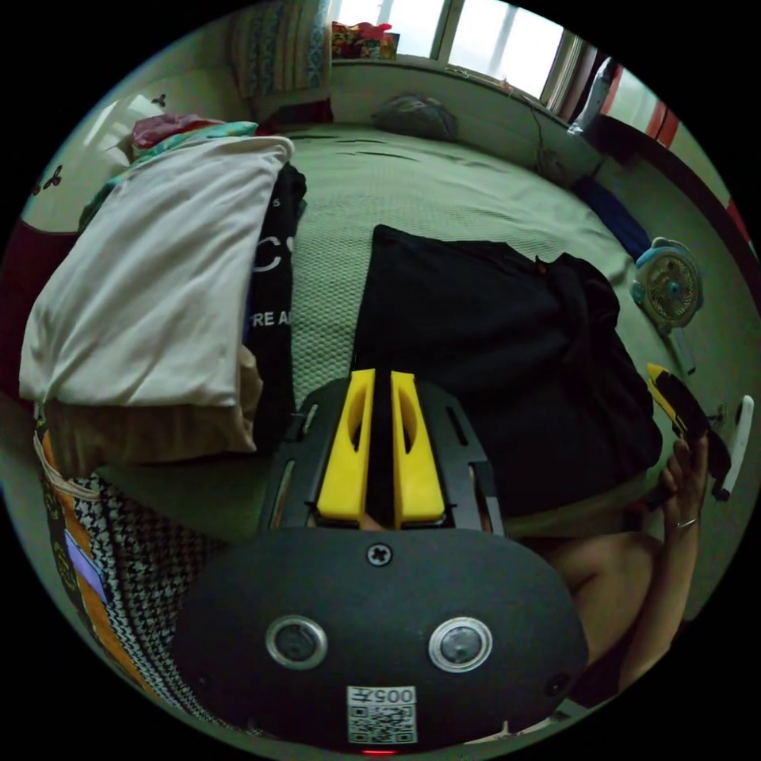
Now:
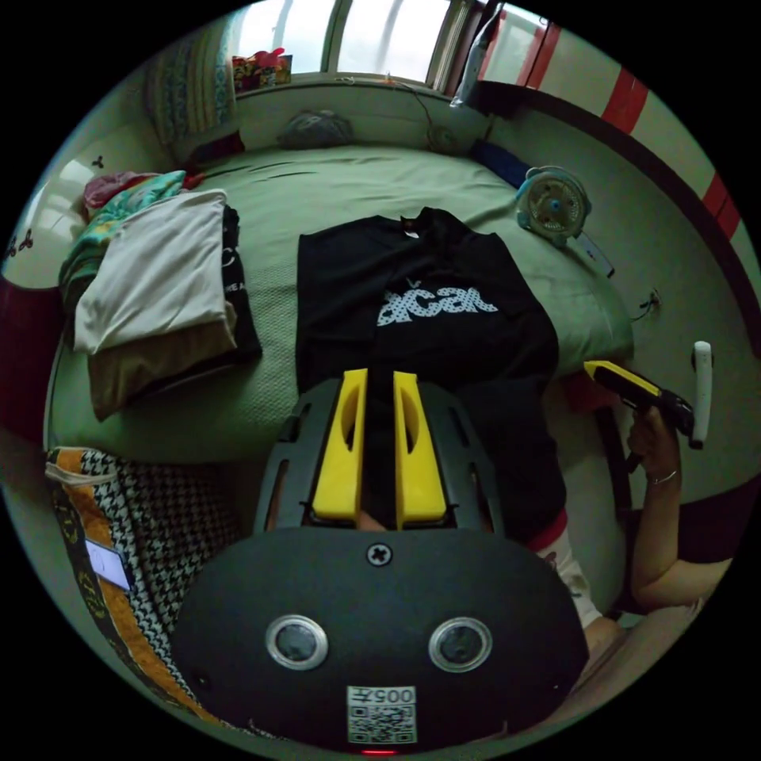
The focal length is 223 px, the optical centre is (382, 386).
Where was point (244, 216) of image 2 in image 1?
[317, 189]
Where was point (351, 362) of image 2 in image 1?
hidden
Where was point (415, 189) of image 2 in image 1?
[536, 218]
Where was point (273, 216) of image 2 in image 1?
[358, 199]
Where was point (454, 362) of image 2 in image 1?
[559, 509]
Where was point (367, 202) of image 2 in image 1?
[484, 217]
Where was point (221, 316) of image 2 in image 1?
[227, 401]
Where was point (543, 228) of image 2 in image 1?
[654, 309]
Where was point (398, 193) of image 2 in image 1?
[519, 217]
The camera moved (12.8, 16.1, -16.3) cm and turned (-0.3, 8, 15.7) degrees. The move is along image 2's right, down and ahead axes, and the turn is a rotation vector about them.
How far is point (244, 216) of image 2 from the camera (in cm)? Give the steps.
Match in image 1: (317, 189)
Lens distortion: too large to triangulate
Estimated depth ≈ 52.8 cm
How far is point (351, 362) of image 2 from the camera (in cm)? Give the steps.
Match in image 1: hidden, so can't triangulate
Estimated depth ≈ 41.6 cm
